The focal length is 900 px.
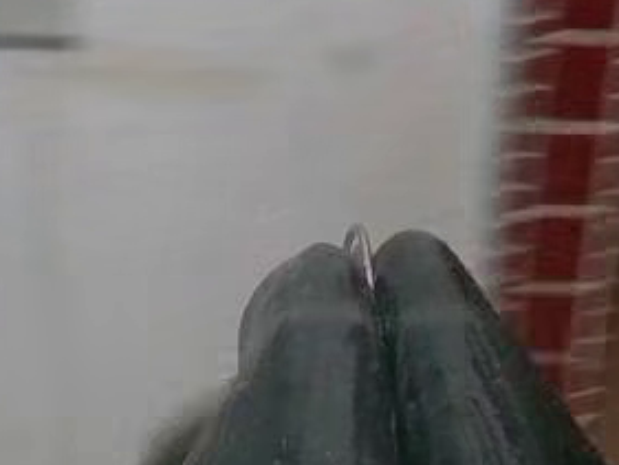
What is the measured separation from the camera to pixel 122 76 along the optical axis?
1.799 ft

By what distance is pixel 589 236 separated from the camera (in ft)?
1.712

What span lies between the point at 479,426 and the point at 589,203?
0.475 metres

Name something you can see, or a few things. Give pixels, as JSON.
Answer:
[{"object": "thin silver key ring", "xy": [355, 239]}]

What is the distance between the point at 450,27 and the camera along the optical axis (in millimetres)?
515

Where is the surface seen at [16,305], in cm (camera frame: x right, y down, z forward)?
(-20.8, 5.2, 62.6)

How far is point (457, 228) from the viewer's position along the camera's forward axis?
561 mm

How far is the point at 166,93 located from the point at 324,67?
10.1 centimetres

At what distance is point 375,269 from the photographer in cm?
9.3

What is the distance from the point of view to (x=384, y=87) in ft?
1.747

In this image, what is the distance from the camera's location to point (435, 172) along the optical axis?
55.0 centimetres

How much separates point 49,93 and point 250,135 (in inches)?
5.15

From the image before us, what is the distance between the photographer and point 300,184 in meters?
0.563

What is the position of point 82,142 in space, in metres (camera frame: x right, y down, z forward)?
(-0.146, -0.058, 0.569)
